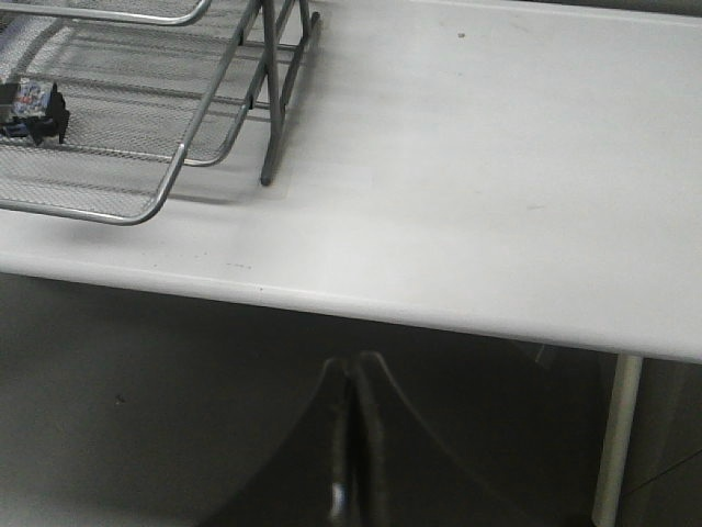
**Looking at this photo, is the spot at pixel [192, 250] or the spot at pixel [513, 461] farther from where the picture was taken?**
The spot at pixel [513, 461]

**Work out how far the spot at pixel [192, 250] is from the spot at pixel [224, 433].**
67 cm

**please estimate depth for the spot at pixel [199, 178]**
50 cm

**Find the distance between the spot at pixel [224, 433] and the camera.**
102 cm

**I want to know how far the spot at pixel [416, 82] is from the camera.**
59 cm

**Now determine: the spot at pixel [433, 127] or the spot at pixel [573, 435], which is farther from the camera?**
The spot at pixel [573, 435]

